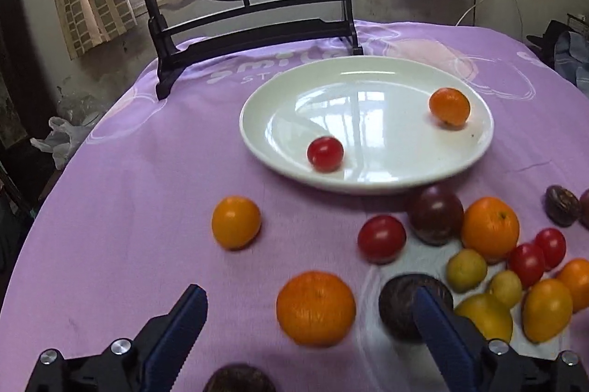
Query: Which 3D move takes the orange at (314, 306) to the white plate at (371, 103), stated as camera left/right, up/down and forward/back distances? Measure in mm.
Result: 68 millimeters to the right, then 174 millimeters up, then 163 millimeters forward
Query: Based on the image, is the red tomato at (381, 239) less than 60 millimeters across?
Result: Yes
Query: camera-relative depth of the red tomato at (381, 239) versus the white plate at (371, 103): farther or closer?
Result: Closer
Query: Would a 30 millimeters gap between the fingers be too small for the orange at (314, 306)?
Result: Yes
